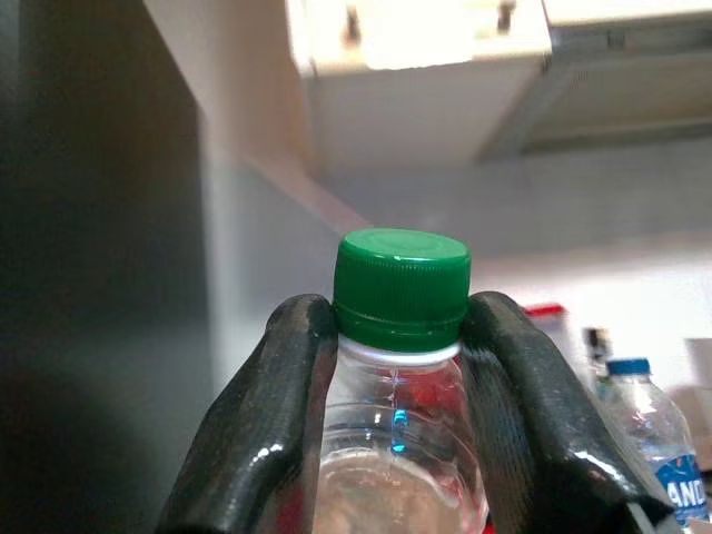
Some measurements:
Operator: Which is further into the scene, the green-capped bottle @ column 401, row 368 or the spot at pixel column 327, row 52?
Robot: The spot at pixel column 327, row 52.
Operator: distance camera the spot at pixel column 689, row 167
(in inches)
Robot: 34.9 in.
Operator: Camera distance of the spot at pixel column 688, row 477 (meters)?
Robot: 0.317 m.
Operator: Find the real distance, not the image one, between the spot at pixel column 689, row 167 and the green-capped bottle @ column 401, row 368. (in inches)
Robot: 41.0 in.
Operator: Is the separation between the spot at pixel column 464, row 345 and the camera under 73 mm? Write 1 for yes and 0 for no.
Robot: 0
